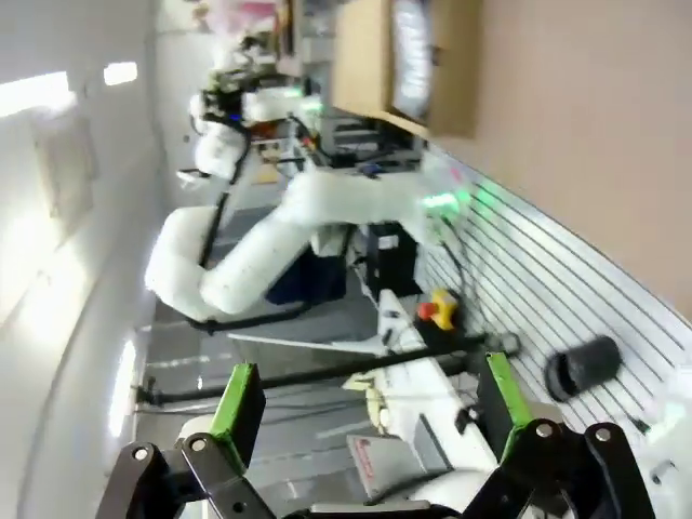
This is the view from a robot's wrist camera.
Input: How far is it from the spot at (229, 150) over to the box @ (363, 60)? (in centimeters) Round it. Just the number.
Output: 44
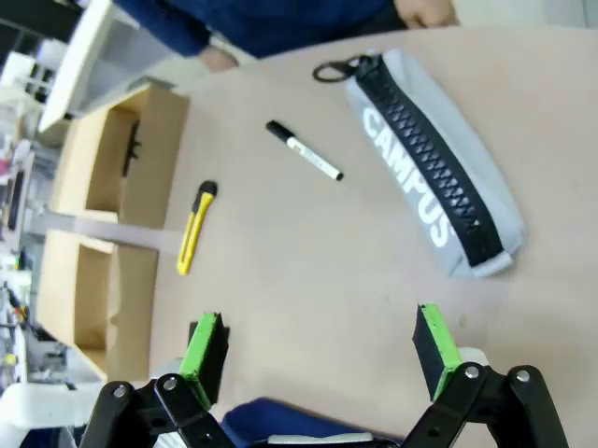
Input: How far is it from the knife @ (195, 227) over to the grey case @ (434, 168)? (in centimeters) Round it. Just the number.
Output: 37
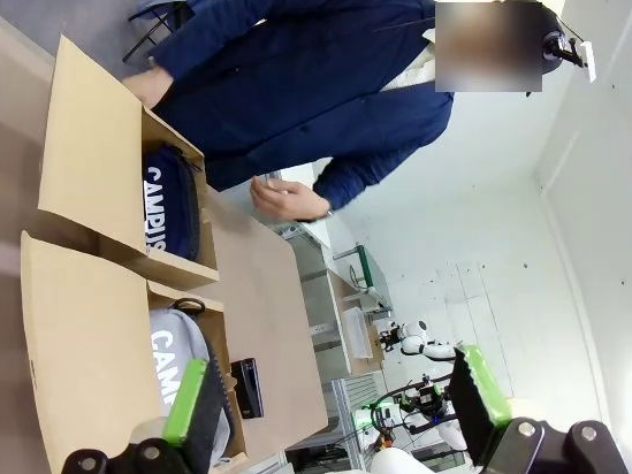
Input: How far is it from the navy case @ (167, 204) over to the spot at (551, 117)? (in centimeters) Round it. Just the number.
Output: 331
